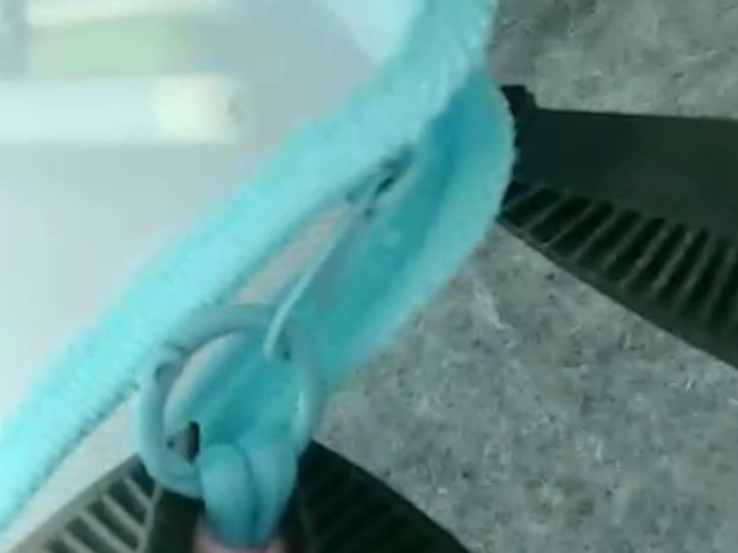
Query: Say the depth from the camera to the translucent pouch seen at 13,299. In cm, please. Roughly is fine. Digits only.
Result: 25
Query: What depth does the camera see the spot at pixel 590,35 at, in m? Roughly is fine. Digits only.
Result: 0.24
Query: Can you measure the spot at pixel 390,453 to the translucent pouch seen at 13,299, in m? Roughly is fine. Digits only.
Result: 0.12
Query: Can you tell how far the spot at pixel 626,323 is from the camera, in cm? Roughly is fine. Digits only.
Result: 24
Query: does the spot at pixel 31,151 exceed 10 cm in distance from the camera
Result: yes
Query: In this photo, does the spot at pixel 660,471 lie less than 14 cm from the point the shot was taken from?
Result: no
